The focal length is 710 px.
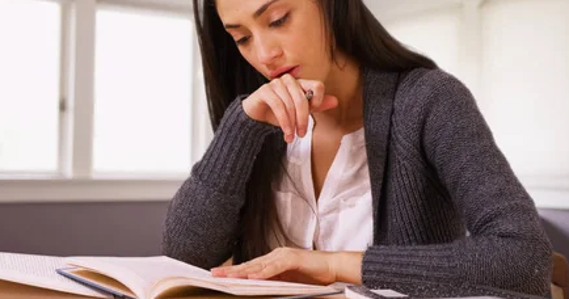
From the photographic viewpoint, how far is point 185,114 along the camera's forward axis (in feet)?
14.7

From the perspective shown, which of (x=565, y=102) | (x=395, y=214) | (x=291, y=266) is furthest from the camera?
(x=565, y=102)

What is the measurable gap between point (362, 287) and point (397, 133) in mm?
476

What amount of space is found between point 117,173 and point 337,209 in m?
2.99

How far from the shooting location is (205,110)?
451 cm

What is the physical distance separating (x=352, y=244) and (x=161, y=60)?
3.22 meters

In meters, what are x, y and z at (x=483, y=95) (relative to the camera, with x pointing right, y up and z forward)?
(1.11, 0.31, 4.06)

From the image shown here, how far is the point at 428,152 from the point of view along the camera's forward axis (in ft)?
4.09

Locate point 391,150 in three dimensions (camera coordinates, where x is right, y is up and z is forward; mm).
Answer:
(194, -1, 1307)

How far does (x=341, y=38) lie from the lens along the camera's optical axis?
1402 mm

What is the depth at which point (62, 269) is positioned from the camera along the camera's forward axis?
0.97 meters

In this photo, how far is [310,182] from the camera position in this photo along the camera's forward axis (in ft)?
4.71

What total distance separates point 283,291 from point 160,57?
3668 millimetres

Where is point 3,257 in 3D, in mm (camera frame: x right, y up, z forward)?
(-397, -153, 991)

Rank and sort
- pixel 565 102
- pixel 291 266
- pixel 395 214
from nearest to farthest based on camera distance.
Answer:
pixel 291 266, pixel 395 214, pixel 565 102

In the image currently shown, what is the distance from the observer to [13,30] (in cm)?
382

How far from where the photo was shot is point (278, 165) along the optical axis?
1.46 m

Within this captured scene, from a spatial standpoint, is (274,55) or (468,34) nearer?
(274,55)

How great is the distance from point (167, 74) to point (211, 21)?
294cm

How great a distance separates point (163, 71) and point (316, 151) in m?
3.05

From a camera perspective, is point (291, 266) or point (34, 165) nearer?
point (291, 266)

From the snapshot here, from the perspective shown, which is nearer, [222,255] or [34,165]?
[222,255]

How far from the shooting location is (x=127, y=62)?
424cm
